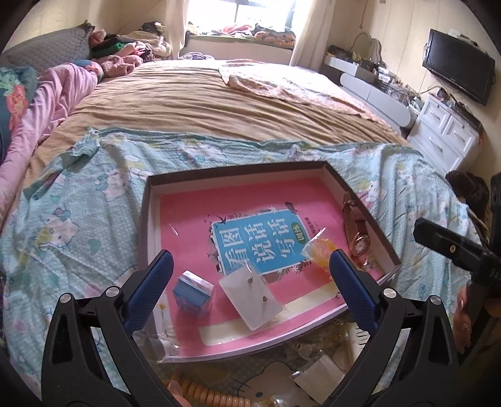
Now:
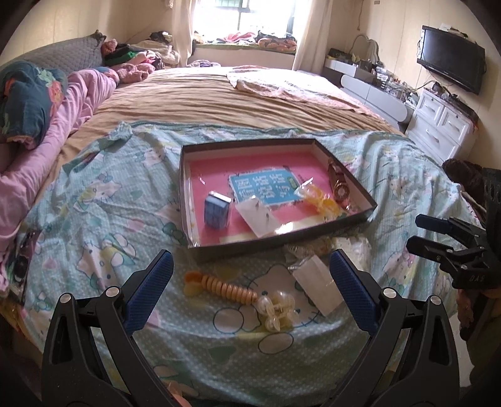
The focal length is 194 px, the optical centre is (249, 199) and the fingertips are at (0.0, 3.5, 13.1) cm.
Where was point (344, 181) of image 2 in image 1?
[366, 232]
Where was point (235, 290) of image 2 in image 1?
[223, 400]
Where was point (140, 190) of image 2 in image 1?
[98, 239]
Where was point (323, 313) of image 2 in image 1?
out of view
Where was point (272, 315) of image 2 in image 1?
out of view
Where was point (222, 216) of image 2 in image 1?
[202, 306]
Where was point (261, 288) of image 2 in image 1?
[254, 390]
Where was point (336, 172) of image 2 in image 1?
[355, 218]
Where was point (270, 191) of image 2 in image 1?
[268, 249]
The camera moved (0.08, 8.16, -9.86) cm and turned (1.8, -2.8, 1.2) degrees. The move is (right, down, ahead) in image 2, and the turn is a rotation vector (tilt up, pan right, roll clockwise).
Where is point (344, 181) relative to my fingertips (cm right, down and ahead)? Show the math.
Same point in image 1: (366, 232)
Lens distortion: too large to triangulate
Estimated depth ≈ 31.4 cm
Right of the camera ≈ 16.9 cm
Down from the camera ≈ -3.3 cm
From the fingertips = (right, down, depth) - fingertips = (16.9, -3.3, 31.4) - (0.0, 3.5, 13.1) = (16.9, -6.8, 18.3) cm
Would the fingertips close on that exact spot? no
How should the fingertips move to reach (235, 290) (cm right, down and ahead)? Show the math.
Same point in image 1: (223, 400)
Lens distortion: too large to triangulate
Estimated depth ≈ 18.9 cm
Right of the camera ≈ -1.6 cm
Down from the camera ≈ 9.6 cm
From the fingertips = (right, down, depth) - fingertips = (-1.6, 9.6, 18.9) - (0.0, 3.5, 13.1) = (-1.6, 6.1, 5.8) cm
Would the fingertips close on that exact spot? no
